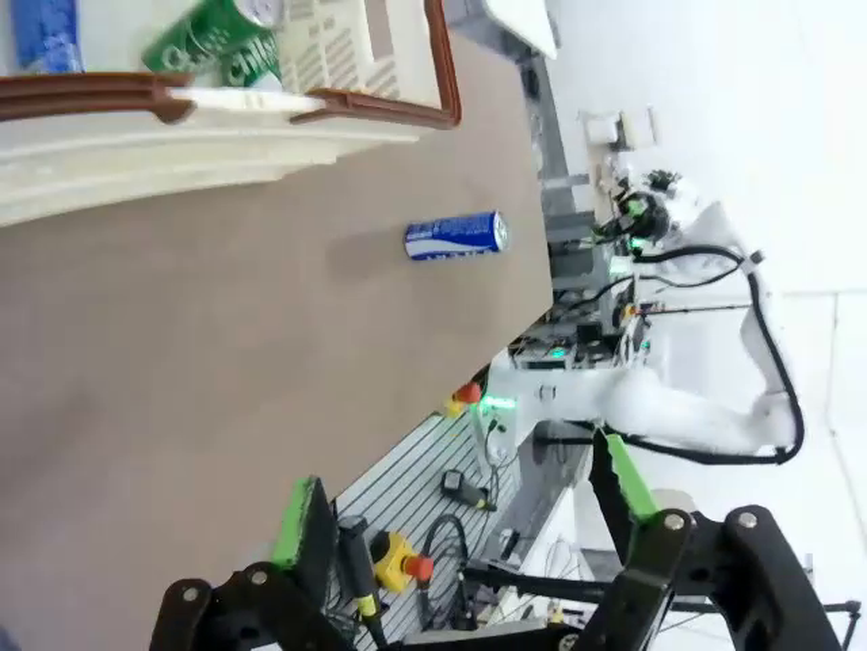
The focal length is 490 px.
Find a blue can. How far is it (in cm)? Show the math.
Position in the image: (477, 233)
Opposite edges: (406, 243), (507, 230)
Size in pixels = √((507 − 406)² + (243 − 230)²) = 102 px
Physical size ≈ 13.3 cm
Depth = focal length × physical size ÷ size in pixels = 490 × 13.3 ÷ 102 = 63.9 cm
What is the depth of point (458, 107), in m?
0.334
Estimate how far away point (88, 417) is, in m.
0.289
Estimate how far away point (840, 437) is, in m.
3.374
